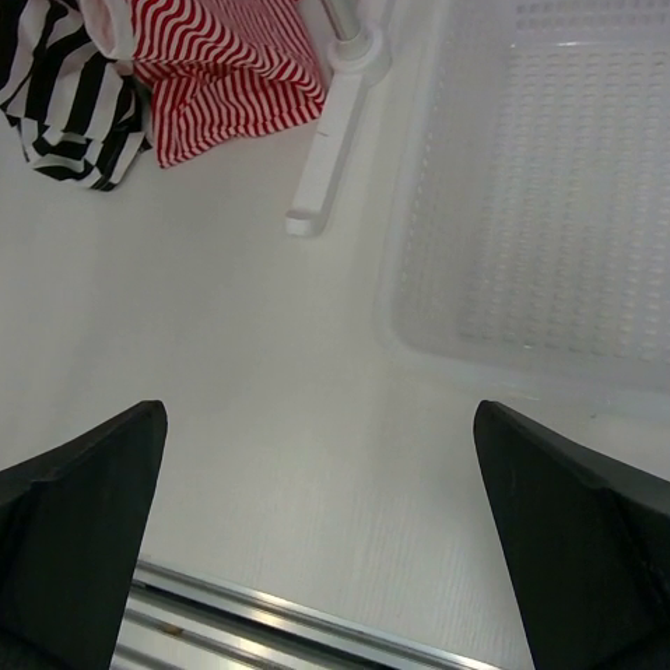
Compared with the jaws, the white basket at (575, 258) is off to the right.
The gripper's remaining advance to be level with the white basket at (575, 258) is 24 cm.
